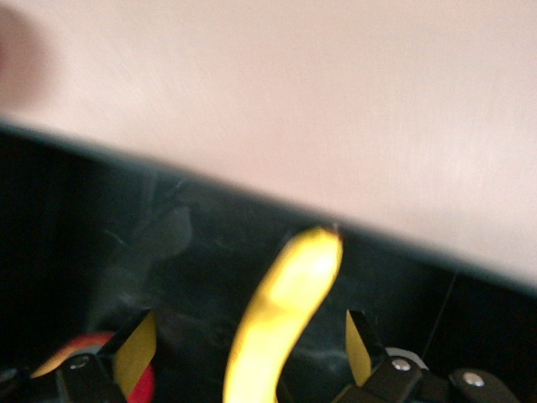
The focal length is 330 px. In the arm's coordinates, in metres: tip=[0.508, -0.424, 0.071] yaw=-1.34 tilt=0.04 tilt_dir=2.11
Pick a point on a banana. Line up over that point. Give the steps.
Banana: at (281, 319)
Going straight down, the gripper lands at: (257, 294)
Error right in the picture: about 0.016 m
Error up in the picture: about -0.012 m
Picture right, in the arm's axes = (cos(yaw), sin(yaw)) = (cos(-1.34), sin(-1.34)) = (0.229, -0.973)
Picture up, in the arm's axes = (-sin(yaw), cos(yaw)) = (0.973, 0.229)
Move = error right * picture right + error up * picture up = 0.016 * (0.229, -0.973) + (-0.012) * (0.973, 0.229) = (-0.008, -0.018) m
Goal = tip + move = (0.508, -0.424) + (-0.008, -0.018) = (0.500, -0.442) m
Length of the move = sqrt((-0.008)^2 + (-0.018)^2) = 0.01970 m
Already lined up (within 0.02 m)? 0.01970 < 0.02, so yes
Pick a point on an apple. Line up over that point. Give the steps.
Apple: at (83, 347)
Going straight down, the gripper lands at: (257, 294)
Error right in the picture: about -0.114 m
Error up in the picture: about -0.032 m
Picture right, in the arm's axes = (cos(yaw), sin(yaw)) = (cos(-1.34), sin(-1.34)) = (0.229, -0.973)
Picture up, in the arm's axes = (-sin(yaw), cos(yaw)) = (0.973, 0.229)
Move = error right * picture right + error up * picture up = -0.114 * (0.229, -0.973) + (-0.032) * (0.973, 0.229) = (-0.057, 0.104) m
Goal = tip + move = (0.508, -0.424) + (-0.057, 0.104) = (0.451, -0.320) m
Length of the move = sqrt((-0.057)^2 + 0.104^2) = 0.119 m
Already lined up (within 0.02 m)? 0.119 >= 0.02, so no
